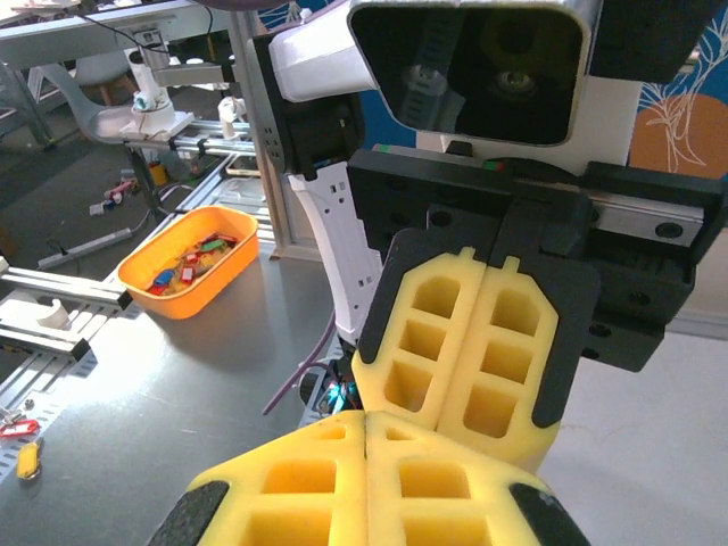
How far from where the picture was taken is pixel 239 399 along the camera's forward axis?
2.049 ft

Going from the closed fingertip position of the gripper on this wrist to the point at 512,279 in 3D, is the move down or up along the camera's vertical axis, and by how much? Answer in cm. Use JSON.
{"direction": "up", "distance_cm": 3.2}

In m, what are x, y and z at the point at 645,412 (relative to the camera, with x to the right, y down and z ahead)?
(0.373, 0.183, 0.582)

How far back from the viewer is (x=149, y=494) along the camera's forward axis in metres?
0.532

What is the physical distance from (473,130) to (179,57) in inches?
34.49

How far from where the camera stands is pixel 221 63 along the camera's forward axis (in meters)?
0.793

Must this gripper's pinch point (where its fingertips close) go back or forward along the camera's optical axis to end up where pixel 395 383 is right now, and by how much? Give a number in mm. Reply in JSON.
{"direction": "forward", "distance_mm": 20}

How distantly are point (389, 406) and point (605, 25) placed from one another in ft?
0.297

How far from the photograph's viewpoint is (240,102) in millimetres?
1171

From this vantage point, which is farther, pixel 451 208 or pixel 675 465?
pixel 675 465

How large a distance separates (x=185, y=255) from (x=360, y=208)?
780mm

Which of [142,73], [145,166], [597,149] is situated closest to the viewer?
[597,149]

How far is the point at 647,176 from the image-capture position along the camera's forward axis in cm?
11.8

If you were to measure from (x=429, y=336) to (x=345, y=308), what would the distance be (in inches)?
14.90

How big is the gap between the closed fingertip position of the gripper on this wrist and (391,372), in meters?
0.020

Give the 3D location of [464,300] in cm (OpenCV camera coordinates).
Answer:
(2.5, 0.7, 11.1)

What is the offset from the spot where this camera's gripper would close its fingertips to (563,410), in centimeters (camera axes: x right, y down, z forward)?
(4.3, -0.3, 0.4)

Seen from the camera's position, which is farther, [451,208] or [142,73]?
[142,73]

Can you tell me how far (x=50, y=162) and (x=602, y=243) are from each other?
3726 millimetres

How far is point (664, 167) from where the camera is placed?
2.035 feet

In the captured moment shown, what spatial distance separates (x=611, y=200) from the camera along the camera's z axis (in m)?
0.121

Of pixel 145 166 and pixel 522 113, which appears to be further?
pixel 145 166

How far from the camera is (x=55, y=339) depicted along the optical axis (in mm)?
701

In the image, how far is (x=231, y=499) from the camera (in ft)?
0.195

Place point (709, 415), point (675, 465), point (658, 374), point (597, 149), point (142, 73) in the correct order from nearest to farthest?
point (597, 149), point (675, 465), point (709, 415), point (658, 374), point (142, 73)

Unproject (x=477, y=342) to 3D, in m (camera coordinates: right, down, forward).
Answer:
(0.028, 0.017, 0.107)

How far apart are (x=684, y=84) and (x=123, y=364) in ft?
2.832
